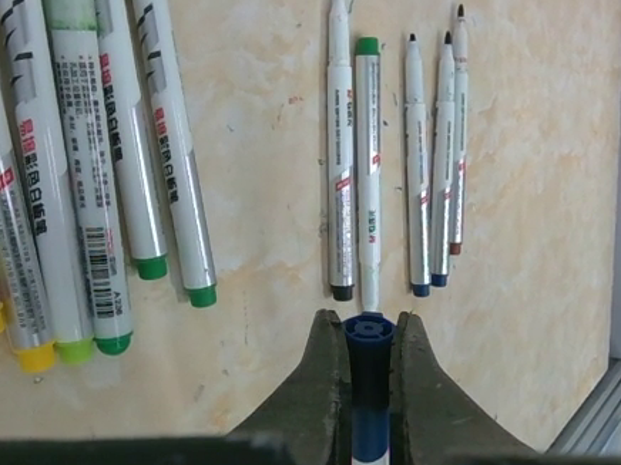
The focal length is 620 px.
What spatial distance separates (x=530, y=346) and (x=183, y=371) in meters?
0.330

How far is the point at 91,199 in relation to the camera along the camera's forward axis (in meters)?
0.177

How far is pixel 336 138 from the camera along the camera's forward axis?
25.7cm

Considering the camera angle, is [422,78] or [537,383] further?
[537,383]

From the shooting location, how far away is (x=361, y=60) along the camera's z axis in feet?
0.872

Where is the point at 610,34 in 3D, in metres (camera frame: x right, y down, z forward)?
(0.270, -0.179, 0.530)

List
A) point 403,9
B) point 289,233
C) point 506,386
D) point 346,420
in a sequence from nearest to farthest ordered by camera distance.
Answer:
1. point 346,420
2. point 289,233
3. point 403,9
4. point 506,386

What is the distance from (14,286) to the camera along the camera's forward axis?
0.166 metres

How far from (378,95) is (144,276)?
0.133 meters

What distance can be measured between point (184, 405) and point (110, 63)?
0.117 metres

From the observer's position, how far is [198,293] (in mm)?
211

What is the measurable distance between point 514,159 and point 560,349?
203 mm

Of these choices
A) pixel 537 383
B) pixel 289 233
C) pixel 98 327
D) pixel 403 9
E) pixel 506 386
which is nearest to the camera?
pixel 98 327

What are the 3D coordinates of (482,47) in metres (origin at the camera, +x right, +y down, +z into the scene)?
(0.102, -0.109, 0.356)

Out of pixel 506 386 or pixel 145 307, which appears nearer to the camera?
pixel 145 307

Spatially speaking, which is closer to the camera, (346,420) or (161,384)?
(346,420)

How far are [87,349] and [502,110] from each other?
0.973 ft

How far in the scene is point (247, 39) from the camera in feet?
0.742

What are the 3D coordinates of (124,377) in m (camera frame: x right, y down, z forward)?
(-0.059, 0.047, 0.203)

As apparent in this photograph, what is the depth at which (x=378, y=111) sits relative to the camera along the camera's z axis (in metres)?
0.273

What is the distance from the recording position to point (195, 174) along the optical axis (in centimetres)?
20.4

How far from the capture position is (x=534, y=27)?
40.9cm

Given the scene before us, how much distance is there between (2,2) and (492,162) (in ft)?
0.959
